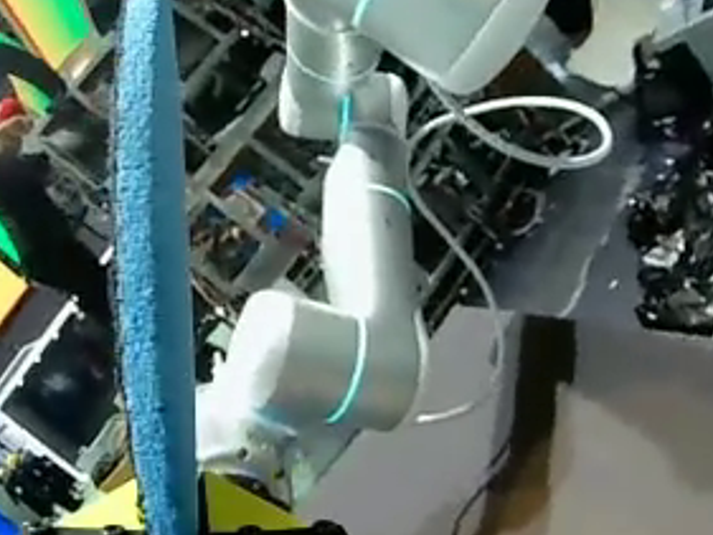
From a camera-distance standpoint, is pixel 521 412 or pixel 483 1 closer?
pixel 483 1

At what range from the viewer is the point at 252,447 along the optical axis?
0.372 m

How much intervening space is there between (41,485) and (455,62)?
6884mm

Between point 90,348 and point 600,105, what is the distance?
19.165ft

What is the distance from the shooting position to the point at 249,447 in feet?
1.216

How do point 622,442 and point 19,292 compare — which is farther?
point 19,292

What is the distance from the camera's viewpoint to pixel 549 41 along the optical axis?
3.916 m

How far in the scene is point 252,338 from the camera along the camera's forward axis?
15.98 inches

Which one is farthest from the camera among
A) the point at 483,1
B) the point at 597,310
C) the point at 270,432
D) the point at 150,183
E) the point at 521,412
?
the point at 597,310

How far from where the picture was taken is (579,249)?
2.138 meters

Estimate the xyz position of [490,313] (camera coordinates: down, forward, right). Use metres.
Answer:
(0.077, 0.922, 0.238)

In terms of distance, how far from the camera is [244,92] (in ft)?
7.853

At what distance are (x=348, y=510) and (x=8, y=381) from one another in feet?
20.806

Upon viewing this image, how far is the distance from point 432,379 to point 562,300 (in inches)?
50.88

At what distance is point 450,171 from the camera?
8.769 ft

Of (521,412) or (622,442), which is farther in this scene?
(521,412)

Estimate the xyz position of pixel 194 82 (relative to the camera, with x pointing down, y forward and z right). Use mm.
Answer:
(-817, 2174, -675)

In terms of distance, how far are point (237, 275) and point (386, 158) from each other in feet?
6.551

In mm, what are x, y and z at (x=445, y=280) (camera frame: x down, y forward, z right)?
(61, 2670, 448)

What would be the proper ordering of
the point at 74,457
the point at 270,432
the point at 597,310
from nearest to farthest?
the point at 270,432, the point at 597,310, the point at 74,457

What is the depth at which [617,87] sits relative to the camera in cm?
189.3

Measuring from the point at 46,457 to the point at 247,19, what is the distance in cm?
573.3

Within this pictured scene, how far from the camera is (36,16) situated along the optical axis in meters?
4.582
